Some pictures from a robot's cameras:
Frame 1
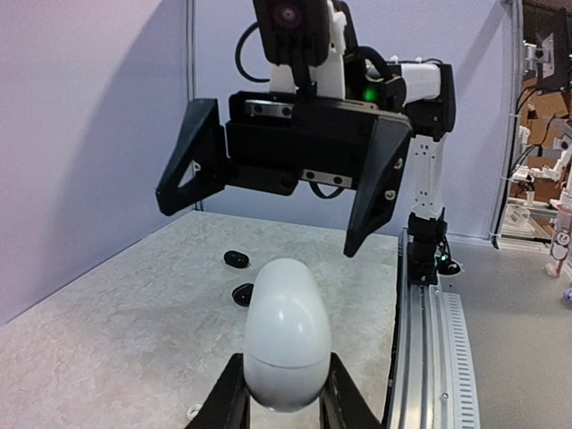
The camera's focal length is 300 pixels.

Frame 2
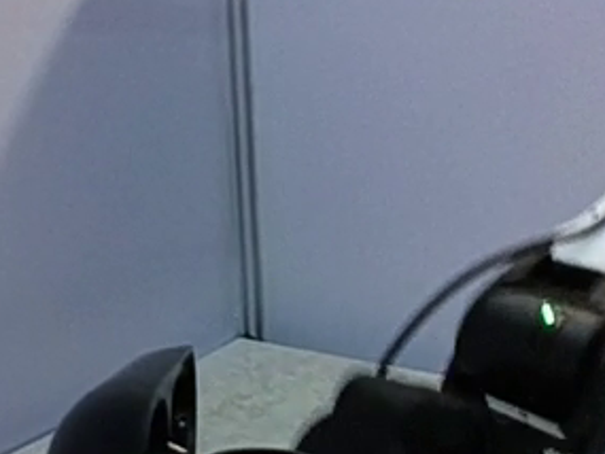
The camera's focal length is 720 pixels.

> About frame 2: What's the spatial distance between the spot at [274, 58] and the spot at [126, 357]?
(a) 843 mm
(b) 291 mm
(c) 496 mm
c
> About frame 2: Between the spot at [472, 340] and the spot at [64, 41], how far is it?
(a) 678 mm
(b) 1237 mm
a
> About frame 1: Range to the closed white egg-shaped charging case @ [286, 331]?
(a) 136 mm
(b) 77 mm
b
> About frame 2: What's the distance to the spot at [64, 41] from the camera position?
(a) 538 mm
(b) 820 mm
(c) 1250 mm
b
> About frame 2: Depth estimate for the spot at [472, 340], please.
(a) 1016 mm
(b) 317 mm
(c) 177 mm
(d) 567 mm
b
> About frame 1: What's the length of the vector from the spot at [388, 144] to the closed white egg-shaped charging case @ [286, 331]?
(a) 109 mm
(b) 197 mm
a
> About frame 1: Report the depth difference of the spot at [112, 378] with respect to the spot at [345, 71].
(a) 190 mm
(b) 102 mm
b
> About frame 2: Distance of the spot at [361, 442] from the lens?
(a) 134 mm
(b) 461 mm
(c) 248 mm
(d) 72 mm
c
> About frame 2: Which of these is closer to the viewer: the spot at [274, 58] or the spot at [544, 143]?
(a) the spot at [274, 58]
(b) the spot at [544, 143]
b
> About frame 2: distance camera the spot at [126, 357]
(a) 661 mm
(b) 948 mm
b
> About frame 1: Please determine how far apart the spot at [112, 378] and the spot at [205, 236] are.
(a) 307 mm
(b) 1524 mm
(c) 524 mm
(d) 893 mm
c
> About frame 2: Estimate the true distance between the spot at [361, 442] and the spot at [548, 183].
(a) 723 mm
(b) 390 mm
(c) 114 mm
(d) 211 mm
a
